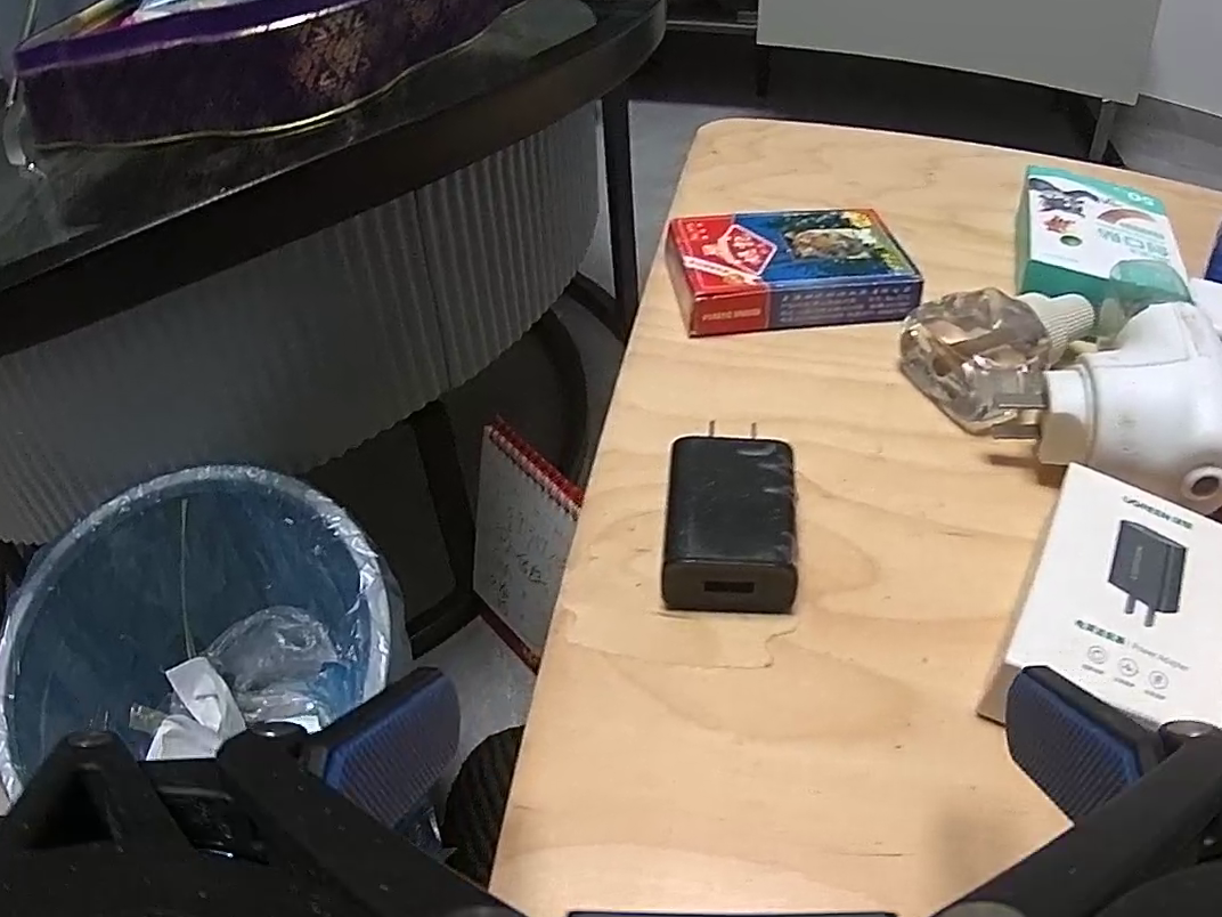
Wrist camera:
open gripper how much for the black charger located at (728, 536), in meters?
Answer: 0.034 m
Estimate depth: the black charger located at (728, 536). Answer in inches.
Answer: 8.6 in
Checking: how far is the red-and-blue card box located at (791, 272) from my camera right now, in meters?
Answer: 0.311 m
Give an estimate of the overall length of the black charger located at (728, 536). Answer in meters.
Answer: 0.049 m
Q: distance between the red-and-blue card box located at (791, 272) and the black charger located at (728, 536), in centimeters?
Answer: 13.3 cm
